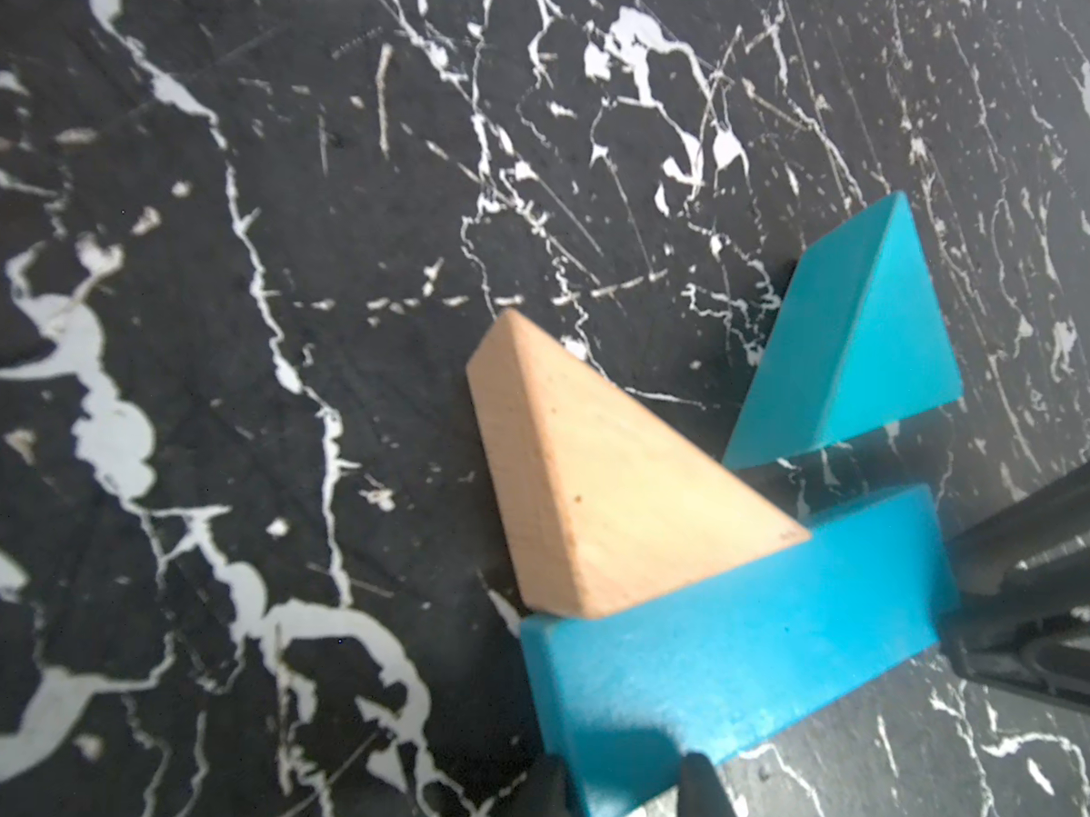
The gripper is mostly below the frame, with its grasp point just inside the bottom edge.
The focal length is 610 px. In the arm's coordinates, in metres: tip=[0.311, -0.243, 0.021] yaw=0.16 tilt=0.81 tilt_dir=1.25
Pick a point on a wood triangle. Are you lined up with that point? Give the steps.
Wood triangle: pixel (603, 494)
Going straight down, the gripper lands at: (626, 787)
Gap right in the picture: about -0.011 m
Gap up in the picture: about 0.040 m
Picture right, in the arm's axes = (cos(yaw), sin(yaw)) = (cos(0.16), sin(0.16)) = (0.987, 0.159)
Picture up, in the arm's axes = (-sin(yaw), cos(yaw)) = (-0.159, 0.987)
Move = gap right * picture right + gap up * picture up = -0.011 * (0.987, 0.159) + 0.040 * (-0.159, 0.987) = (-0.017, 0.038) m
Target = tip + move = (0.311, -0.243) + (-0.017, 0.038) = (0.294, -0.205) m
Distance to move = sqrt((-0.017)^2 + 0.038^2) = 0.042 m
Lined up (within 0.02 m)? 0.042 >= 0.02, so no
